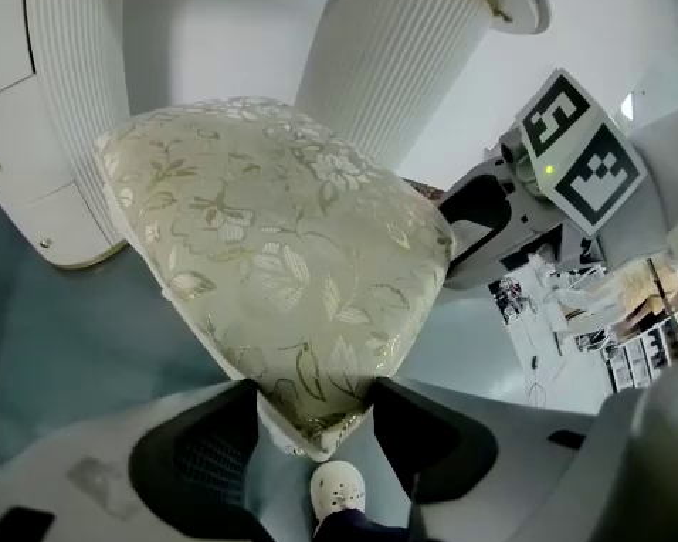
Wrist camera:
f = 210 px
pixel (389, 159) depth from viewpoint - 42 cm
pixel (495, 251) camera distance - 15 cm
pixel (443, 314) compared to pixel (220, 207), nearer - pixel (220, 207)
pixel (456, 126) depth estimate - 84 cm
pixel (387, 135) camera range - 37 cm
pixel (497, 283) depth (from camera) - 135 cm
